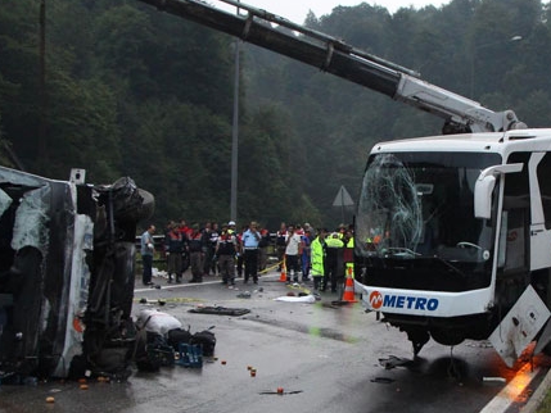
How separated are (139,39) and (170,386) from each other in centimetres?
6490

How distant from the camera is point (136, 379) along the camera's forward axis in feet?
32.5

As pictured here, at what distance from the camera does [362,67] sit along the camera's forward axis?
56.1 ft

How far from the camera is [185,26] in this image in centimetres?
7359

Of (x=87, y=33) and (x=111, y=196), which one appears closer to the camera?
(x=111, y=196)

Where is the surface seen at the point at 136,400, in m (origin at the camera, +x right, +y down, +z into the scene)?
(-1.38, 1.93, 8.78)

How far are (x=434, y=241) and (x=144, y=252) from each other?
42.0 feet

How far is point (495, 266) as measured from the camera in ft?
34.2

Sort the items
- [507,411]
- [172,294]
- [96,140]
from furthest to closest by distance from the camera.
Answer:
1. [96,140]
2. [172,294]
3. [507,411]

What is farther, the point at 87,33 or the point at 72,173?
the point at 87,33

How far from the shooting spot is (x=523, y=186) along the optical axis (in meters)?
11.2

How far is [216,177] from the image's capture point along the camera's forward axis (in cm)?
7012

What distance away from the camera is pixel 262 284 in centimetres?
2490

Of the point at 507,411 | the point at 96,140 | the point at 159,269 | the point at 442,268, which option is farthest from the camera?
the point at 96,140

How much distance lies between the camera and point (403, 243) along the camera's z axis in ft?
35.7

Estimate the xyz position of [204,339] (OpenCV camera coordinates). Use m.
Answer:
(-0.91, 1.71, 11.36)

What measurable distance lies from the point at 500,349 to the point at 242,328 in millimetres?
5004

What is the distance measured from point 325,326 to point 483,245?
5039mm

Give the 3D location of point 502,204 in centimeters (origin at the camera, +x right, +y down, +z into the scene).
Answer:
(275, -2, 1071)

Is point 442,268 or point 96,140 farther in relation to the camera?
point 96,140

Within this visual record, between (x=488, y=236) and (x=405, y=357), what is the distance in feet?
7.92

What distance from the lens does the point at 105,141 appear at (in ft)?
192

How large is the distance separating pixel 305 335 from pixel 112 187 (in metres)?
4.87
